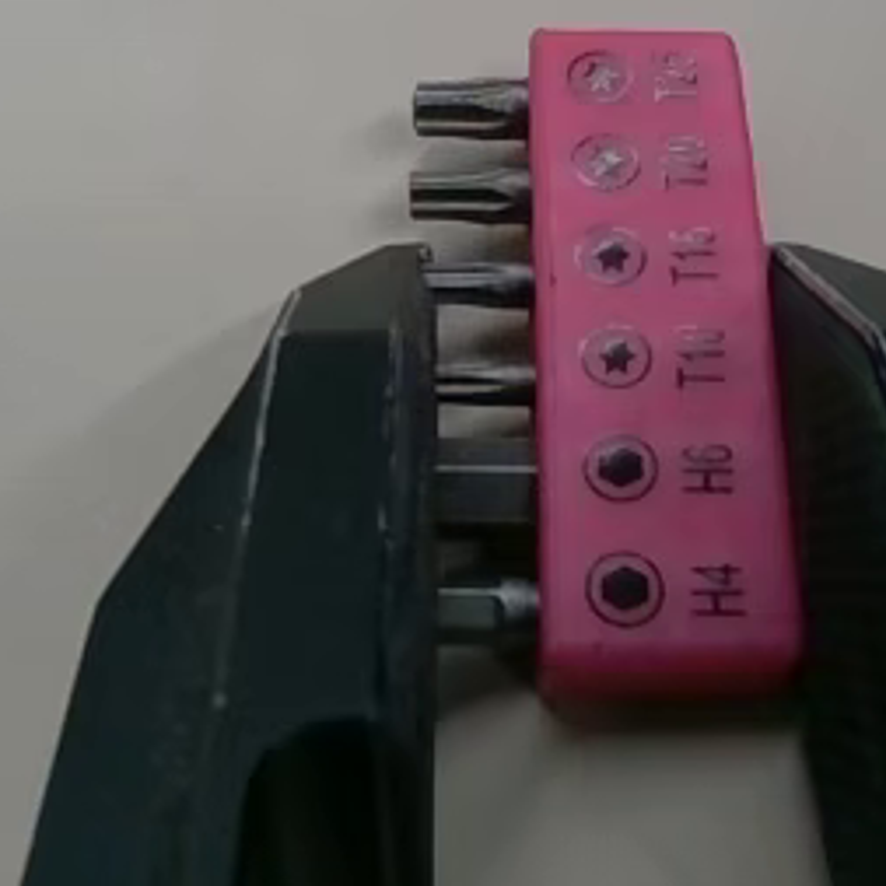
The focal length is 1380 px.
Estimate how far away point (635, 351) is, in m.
0.090
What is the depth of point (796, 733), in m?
0.085
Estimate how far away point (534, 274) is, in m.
0.095
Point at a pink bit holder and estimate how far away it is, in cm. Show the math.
Pixel: (656, 365)
Edges: (537, 366), (772, 361)
Apparent size = √((772 - 537)² + (366 - 361)²) = 235 px
True size ≈ 1.5 cm
Depth = focal length × true size / apparent size = 1380 × 1.5 / 235 = 8.8 cm
